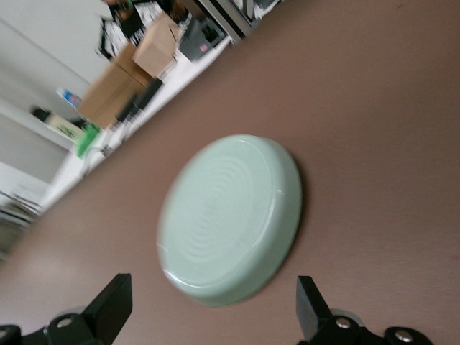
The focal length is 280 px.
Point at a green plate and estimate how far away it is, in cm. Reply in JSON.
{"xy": [230, 219], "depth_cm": 25.4}
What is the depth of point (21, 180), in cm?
250.0
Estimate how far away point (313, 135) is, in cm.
28.2
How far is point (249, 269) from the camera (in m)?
0.221
